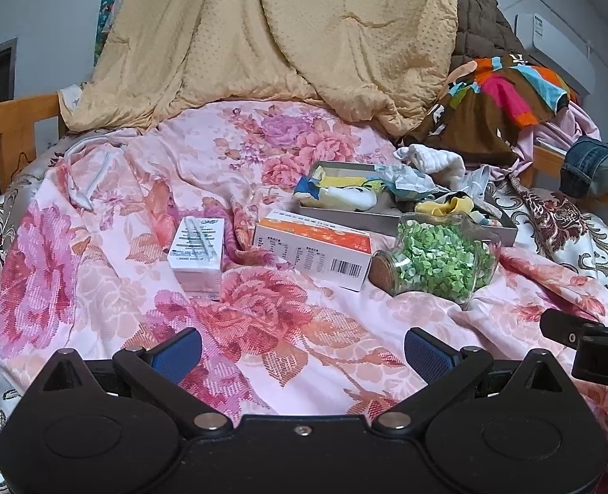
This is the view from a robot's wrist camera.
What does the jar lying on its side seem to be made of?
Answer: Clear glass or plastic
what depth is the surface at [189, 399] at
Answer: 6.1 cm.
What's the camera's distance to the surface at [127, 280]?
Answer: 21.6 cm.
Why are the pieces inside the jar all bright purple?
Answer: They aren't purple; they're green.
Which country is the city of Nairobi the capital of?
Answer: Nairobi is the capital of Kenya.
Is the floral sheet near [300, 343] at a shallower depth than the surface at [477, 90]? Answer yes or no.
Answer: Yes.
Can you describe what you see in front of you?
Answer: A bed with a pink floral cover holds two small cartons, a jar on its side and an open box of cloths, with my black gripper in the foreground.
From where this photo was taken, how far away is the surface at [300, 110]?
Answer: 76.0 cm.
